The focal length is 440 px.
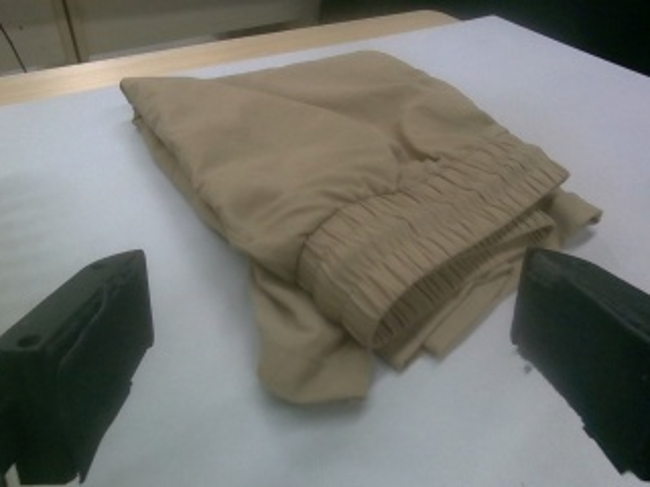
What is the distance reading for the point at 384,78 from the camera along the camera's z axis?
0.35 metres

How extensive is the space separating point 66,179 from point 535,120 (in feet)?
1.22

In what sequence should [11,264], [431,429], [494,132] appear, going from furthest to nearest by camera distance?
[494,132] → [11,264] → [431,429]

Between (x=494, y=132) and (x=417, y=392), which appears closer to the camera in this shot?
(x=417, y=392)

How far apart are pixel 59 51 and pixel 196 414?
1414mm

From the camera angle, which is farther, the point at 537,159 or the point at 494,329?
the point at 537,159

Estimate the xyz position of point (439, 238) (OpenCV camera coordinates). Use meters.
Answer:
(0.051, -0.002, 0.205)

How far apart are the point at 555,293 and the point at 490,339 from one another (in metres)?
0.15

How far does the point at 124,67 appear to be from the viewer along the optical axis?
1.334 ft

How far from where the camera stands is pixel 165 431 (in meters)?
0.17

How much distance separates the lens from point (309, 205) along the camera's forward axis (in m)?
0.20

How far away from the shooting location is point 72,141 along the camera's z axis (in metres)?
0.28

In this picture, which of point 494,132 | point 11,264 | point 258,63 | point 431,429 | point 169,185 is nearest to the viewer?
point 431,429

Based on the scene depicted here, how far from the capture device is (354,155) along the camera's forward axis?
25.1 cm

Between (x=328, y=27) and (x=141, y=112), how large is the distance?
0.34 meters

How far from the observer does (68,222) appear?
235mm

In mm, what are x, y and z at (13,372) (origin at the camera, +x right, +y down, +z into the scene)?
(-43, 18, 57)

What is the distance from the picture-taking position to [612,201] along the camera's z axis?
32.3cm

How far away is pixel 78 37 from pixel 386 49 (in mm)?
1189

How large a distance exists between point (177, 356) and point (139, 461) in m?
0.04

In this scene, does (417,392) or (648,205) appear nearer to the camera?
(417,392)

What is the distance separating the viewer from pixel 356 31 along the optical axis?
545mm

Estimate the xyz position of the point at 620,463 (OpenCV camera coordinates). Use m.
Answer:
(0.046, 0.035, 0.073)
